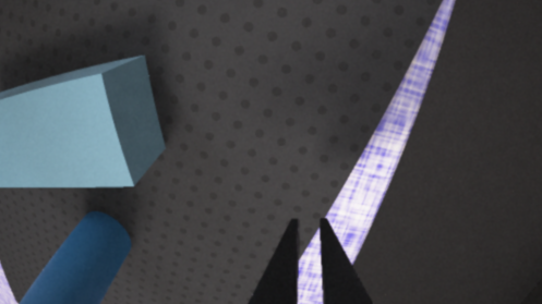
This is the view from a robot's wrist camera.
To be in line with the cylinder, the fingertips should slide 10.3 cm left.
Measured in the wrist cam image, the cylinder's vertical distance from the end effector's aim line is 2.6 cm down.
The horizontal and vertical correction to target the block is 8.5 cm left and 3.9 cm up.
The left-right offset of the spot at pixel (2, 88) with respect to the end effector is 16.4 cm left.
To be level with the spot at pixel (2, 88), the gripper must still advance 2.8 cm.
